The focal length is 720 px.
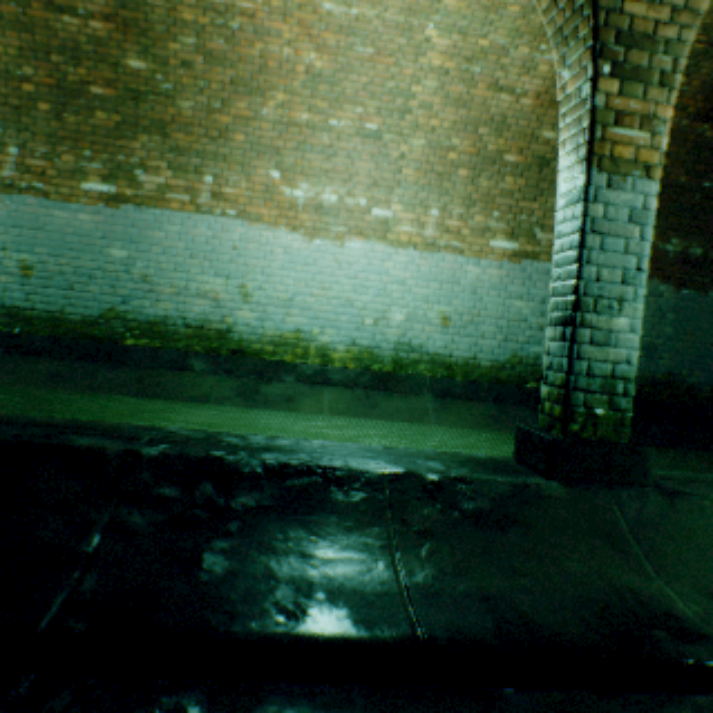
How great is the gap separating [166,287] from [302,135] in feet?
8.06

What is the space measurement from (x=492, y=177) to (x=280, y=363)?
3.55 meters

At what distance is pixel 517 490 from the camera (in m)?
3.82

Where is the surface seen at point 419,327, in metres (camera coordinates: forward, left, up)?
(9.05, -0.83, 0.40)

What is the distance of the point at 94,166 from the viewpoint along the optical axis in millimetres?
8514

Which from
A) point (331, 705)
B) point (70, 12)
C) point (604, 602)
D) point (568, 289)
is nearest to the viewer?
point (331, 705)

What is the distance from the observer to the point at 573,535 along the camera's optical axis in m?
3.60

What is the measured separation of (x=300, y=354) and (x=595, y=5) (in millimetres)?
5802

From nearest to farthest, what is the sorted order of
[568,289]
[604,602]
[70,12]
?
1. [604,602]
2. [568,289]
3. [70,12]

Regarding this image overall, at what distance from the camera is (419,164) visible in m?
8.78

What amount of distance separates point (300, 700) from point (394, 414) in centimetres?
609

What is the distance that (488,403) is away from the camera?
896 cm

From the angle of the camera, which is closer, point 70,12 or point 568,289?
point 568,289

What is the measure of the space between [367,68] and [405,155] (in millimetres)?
1164

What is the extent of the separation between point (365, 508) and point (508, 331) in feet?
19.8

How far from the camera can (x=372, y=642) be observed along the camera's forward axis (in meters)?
2.58

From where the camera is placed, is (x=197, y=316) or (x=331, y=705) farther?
(x=197, y=316)

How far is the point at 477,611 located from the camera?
291 centimetres

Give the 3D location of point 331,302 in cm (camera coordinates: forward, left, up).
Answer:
(892, 27, 70)

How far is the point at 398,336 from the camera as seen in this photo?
904 cm

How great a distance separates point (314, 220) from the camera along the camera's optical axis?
28.9ft

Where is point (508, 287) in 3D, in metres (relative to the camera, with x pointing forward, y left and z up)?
(9.13, -2.00, 0.93)

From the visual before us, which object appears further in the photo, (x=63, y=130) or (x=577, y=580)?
(x=63, y=130)
